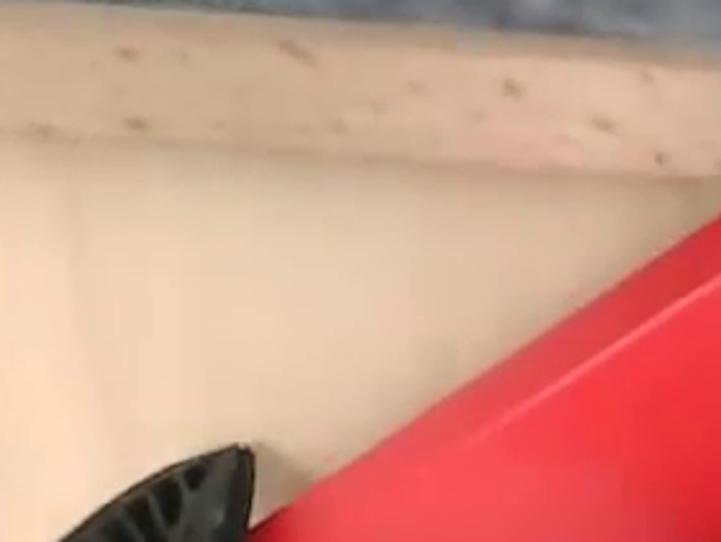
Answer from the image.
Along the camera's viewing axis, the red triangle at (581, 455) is 10.1 centimetres out.
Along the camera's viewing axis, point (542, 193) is 10.7 centimetres out.
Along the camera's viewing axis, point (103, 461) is 12.2 centimetres out.
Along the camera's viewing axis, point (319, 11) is 10.4 centimetres out.
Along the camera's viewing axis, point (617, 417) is 9.9 centimetres out.
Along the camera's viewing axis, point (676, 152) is 10.0 centimetres out.
